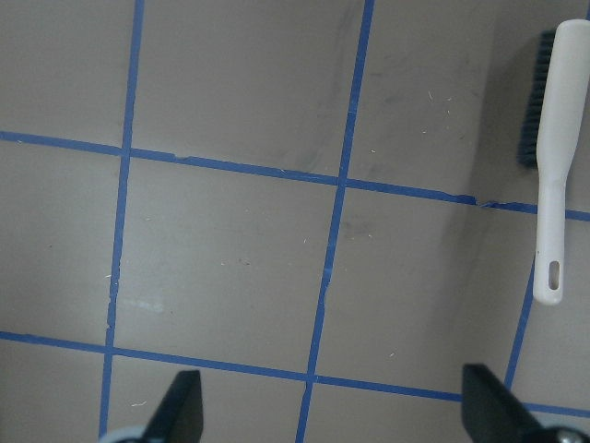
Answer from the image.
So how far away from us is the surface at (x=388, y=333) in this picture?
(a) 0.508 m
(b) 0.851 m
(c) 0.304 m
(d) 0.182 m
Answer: a
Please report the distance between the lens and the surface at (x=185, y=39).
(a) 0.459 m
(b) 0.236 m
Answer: a
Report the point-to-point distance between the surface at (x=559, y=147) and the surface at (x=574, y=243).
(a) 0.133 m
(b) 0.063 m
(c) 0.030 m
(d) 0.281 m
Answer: a
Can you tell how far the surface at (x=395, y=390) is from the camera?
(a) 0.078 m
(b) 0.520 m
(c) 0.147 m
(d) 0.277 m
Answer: b
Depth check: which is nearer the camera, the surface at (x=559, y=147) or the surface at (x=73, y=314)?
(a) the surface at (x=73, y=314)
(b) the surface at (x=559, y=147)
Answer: b
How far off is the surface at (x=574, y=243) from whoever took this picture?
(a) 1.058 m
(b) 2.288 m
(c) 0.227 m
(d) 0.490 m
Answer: d
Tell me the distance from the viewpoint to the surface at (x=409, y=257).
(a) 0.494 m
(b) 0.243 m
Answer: a
